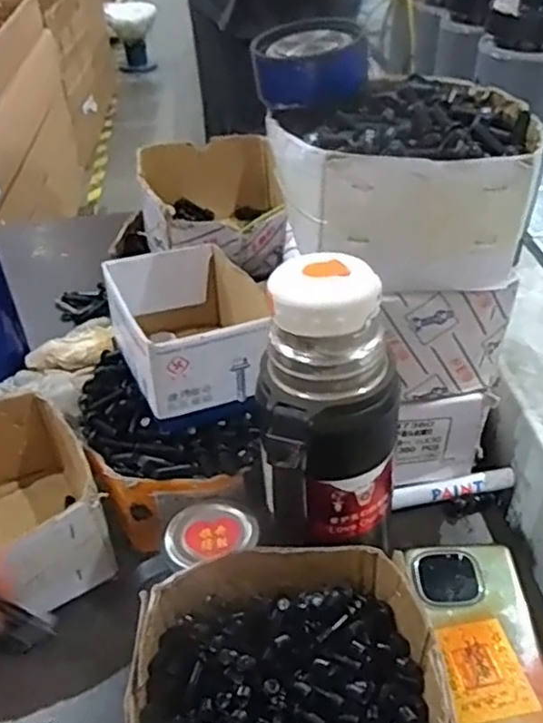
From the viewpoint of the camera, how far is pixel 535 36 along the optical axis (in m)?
0.557

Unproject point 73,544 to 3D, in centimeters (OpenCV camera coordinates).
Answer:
(-12.4, 11.6, 41.9)

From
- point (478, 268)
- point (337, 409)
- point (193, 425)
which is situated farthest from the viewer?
point (193, 425)

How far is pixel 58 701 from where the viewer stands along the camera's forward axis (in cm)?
38.5

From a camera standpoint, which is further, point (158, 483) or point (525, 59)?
point (525, 59)

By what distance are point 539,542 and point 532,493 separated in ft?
0.114

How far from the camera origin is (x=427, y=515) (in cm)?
49.3

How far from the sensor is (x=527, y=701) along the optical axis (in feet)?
1.175

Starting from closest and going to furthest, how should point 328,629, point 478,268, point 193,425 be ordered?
point 328,629 < point 478,268 < point 193,425

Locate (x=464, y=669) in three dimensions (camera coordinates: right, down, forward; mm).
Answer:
(114, 183, 377)

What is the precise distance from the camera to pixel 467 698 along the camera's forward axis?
0.363 m

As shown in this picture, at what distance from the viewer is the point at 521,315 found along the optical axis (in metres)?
0.583

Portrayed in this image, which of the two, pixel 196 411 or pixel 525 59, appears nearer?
pixel 196 411

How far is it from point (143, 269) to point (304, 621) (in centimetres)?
27.3

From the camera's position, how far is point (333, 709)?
0.317m

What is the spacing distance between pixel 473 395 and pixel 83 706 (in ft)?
1.046

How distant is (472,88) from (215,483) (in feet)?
1.020

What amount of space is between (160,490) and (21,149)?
145.9 centimetres

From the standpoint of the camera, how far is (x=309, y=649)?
0.349 m

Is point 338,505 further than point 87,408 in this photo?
No

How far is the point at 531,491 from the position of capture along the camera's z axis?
475 millimetres

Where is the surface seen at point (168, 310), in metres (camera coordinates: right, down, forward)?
(-0.076, -0.036, 0.517)
